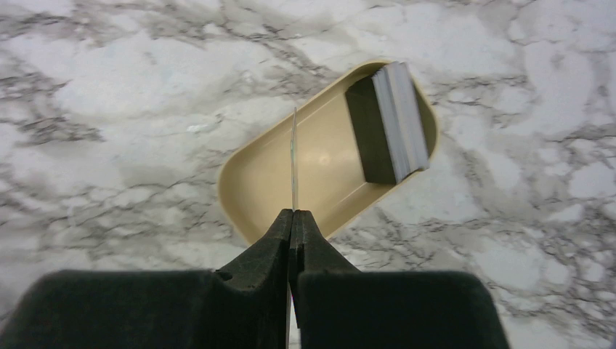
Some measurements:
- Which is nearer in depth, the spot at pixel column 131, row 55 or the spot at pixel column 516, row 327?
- The spot at pixel column 131, row 55
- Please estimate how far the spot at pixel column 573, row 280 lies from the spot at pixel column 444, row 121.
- 22.5 cm
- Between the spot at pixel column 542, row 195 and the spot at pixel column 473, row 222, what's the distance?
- 8.0 cm
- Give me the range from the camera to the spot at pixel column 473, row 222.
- 31.7 cm
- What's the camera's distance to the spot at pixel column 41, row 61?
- 26.7 cm
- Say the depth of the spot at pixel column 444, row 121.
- 30.7 cm
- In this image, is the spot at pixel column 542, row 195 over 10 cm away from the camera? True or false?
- True
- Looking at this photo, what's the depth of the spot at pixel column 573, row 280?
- 33.4 cm
